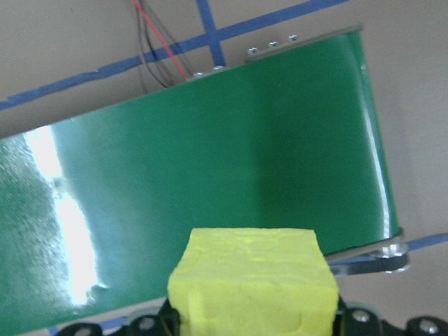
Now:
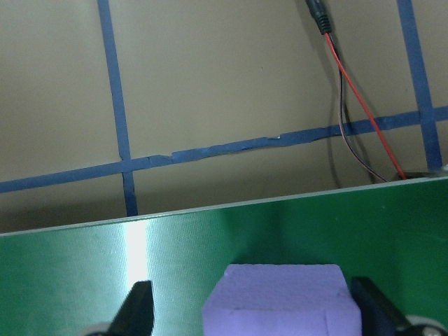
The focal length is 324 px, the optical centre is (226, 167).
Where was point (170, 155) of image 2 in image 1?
[6, 99]
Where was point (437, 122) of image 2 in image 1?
[220, 42]
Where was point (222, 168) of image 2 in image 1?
[54, 104]
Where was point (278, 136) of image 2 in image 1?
[97, 70]
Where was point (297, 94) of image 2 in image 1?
[106, 30]
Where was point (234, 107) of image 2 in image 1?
[53, 48]
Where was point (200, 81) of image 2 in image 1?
[17, 27]
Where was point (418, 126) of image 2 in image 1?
[207, 47]
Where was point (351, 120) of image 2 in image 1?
[153, 48]
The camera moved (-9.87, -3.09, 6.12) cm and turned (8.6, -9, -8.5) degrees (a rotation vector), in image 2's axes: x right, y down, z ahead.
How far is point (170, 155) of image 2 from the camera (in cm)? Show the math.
Same point in image 1: (6, 99)
Lens distortion: small
With the camera's turn undone = (6, 99) rotated by (-8.6, 9, 8.5) degrees = (85, 127)
Disparity in x = 85 - 170 = -85 px
Pixels from centre = 85 - 226 = -141 px
Depth = (focal length × move right - pixels from centre × move ahead) / disparity = (324 × (-9.87) - (-141) × 6.12) / (-85) = (-3197.88 - (-862.92)) / (-85) = -2334.96 / (-85) = 27.5 cm
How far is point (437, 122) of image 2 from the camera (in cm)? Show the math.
Same point in image 1: (220, 42)
Lens distortion: small
With the camera's turn undone = (220, 42) rotated by (-8.6, 9, 8.5) degrees = (285, 98)
Disparity in x = 285 - 437 = -152 px
Pixels from centre = 285 - 226 = 59 px
Depth = (focal length × move right - pixels from centre × move ahead) / disparity = (324 × (-9.87) - 59 × 6.12) / (-152) = (-3197.88 - 361.08) / (-152) = -3558.96 / (-152) = 23.4 cm
